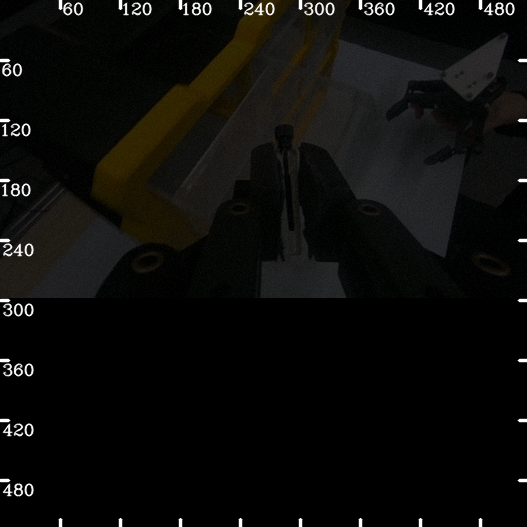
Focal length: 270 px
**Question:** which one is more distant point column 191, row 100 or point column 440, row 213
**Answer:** point column 440, row 213

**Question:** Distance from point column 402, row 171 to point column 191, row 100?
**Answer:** 0.436 m

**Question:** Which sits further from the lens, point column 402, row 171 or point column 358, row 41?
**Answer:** point column 358, row 41

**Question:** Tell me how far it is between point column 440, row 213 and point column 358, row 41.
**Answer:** 1.304 m

